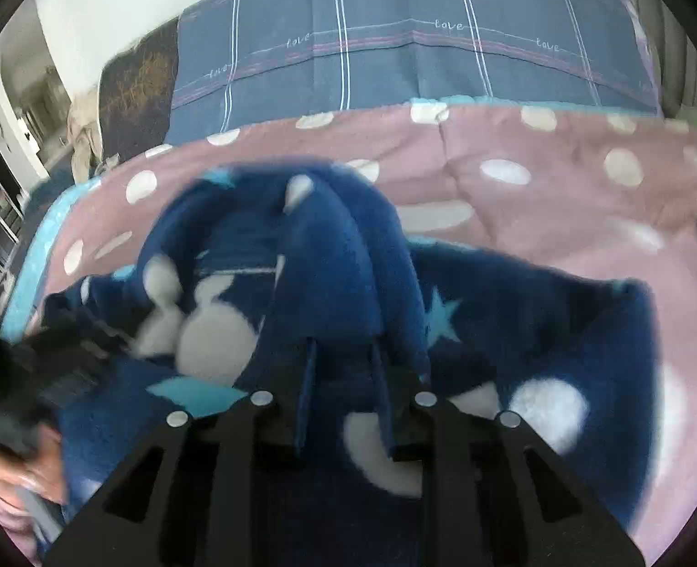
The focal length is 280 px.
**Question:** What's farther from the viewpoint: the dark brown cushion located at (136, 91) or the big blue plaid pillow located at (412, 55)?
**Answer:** It would be the dark brown cushion.

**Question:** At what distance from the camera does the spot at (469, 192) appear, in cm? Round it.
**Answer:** It's roughly 27 centimeters from the lens.

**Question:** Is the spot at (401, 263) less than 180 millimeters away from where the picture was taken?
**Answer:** yep

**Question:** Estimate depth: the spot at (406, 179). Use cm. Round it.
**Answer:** It's about 32 centimeters away.

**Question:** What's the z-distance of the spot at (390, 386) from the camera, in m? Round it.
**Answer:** The depth is 0.08 meters.

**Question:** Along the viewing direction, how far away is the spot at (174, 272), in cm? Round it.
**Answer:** I'd estimate 16 centimeters.

